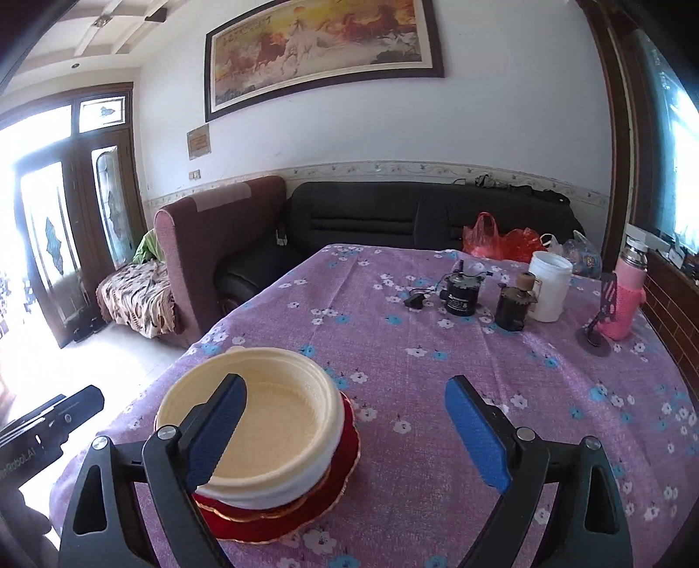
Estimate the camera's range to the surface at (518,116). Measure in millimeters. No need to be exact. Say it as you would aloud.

one thousand eighty-four millimetres

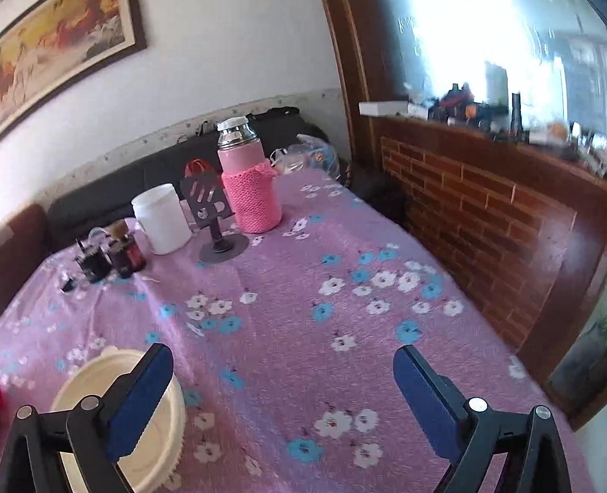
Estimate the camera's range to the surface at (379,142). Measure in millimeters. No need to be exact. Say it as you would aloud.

one thousand two hundred forty-nine millimetres

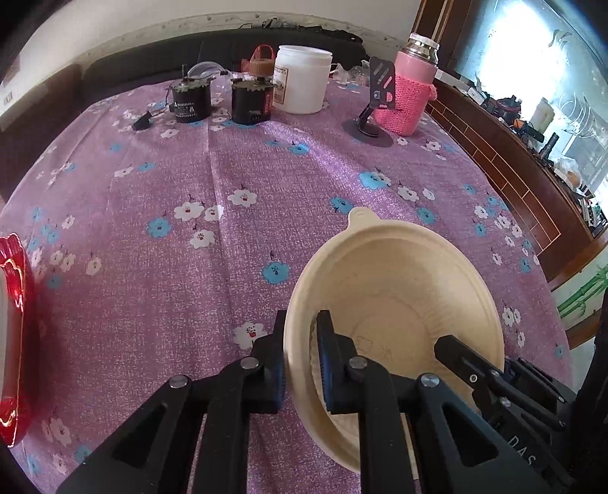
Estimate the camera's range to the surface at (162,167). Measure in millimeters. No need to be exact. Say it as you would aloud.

two hundred five millimetres

